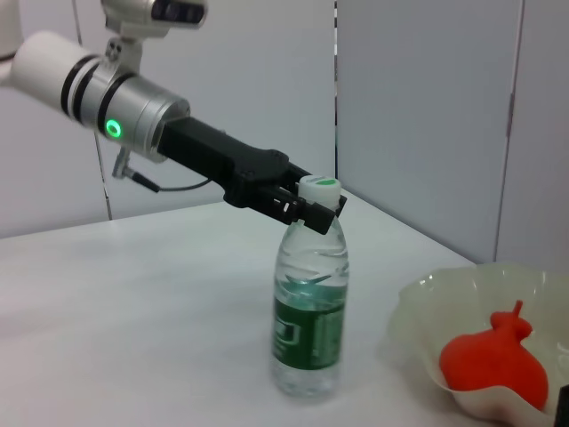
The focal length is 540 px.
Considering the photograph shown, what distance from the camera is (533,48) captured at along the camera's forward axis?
55.1 centimetres

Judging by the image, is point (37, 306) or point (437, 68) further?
point (437, 68)

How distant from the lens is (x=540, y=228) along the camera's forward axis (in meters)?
0.582

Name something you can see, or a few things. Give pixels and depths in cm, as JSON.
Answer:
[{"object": "bottle", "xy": [309, 310], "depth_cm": 41.5}]

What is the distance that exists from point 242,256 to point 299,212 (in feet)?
1.088

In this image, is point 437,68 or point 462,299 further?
point 437,68

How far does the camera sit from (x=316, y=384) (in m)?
0.441

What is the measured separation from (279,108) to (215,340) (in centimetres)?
48.2

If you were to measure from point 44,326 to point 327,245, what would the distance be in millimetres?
340

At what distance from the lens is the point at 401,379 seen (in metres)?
0.473

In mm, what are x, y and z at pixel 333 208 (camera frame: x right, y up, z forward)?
(33, 5, 411)

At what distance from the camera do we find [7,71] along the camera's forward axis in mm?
415

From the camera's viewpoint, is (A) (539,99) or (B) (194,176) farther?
(B) (194,176)

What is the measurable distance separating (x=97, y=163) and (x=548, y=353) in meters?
0.653

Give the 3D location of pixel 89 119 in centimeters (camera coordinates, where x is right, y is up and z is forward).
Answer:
(-15.5, 7.3, 41.9)

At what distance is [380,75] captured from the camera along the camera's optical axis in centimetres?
80.9

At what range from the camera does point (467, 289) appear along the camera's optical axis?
0.533 meters

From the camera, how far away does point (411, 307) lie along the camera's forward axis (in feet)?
1.633
